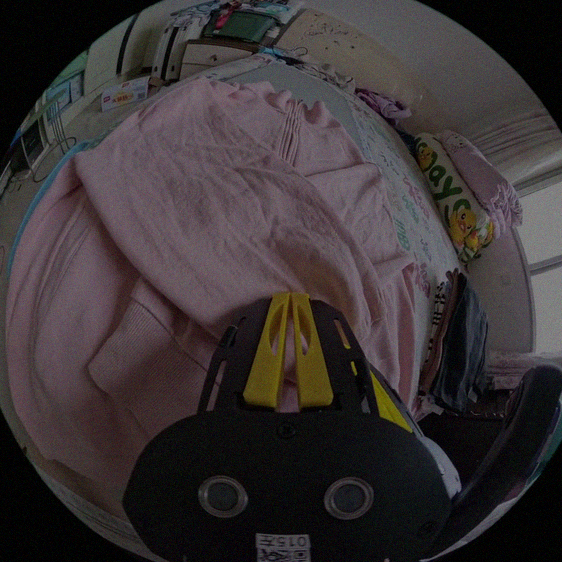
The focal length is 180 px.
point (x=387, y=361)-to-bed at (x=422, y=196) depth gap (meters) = 0.44
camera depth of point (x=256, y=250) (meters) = 0.18
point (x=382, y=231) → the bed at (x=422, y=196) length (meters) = 0.72
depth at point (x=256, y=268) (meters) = 0.17
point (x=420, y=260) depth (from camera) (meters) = 0.43
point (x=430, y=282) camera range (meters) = 0.44
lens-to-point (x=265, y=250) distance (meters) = 0.18
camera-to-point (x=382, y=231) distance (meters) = 0.32
